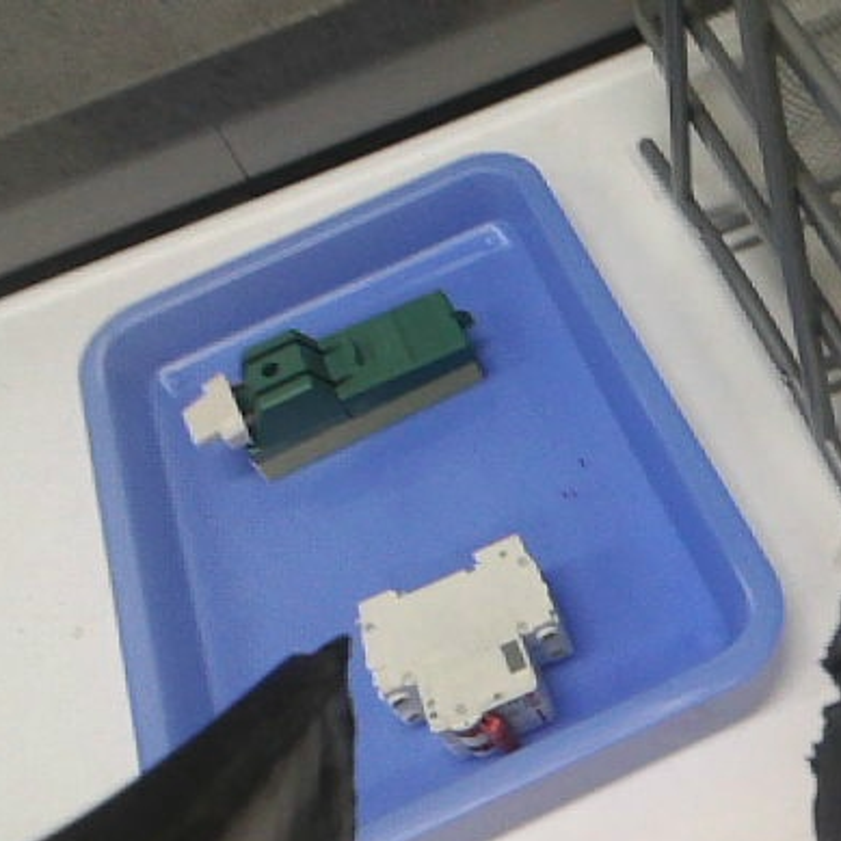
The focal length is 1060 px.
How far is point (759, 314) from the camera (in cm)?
49.5
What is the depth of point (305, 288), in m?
0.58
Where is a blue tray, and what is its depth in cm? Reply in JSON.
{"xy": [569, 452], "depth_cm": 50.1}
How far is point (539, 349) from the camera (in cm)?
53.8
